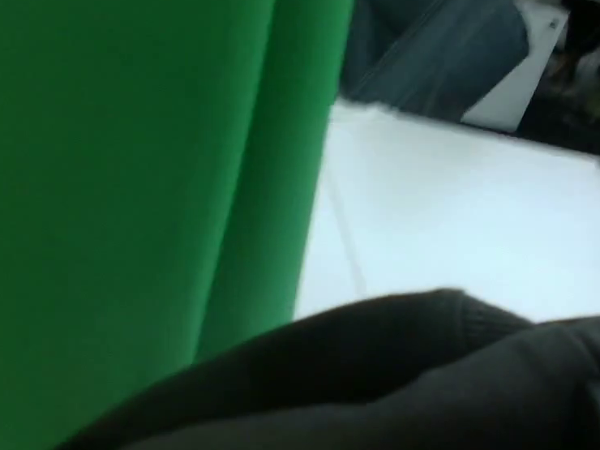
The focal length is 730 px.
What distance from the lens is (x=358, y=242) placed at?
0.64 m

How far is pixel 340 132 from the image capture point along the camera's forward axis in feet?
2.70

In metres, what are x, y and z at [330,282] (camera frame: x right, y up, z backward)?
(0.024, -0.045, -0.579)

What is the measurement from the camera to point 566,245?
0.72 m

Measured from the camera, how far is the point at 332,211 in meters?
0.67

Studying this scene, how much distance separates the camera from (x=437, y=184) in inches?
30.19

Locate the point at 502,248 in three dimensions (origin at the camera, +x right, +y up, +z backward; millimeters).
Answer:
(193, -22, -687)

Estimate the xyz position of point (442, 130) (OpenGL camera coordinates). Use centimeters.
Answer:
(17.5, 11.7, -89.6)

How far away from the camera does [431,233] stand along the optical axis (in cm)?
67.8

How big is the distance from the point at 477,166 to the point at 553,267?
0.19m

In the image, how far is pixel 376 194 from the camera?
71.8 cm

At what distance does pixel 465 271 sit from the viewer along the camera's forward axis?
0.64m

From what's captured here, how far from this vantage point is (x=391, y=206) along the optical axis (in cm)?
70.5
